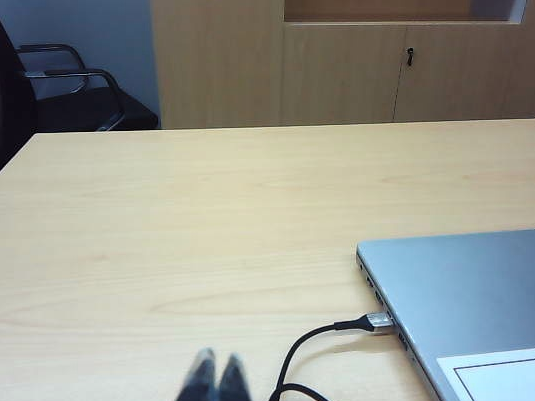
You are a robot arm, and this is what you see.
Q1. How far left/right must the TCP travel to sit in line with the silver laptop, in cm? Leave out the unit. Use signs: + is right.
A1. +15.3

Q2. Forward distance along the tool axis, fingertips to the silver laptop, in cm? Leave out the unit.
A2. 18.9

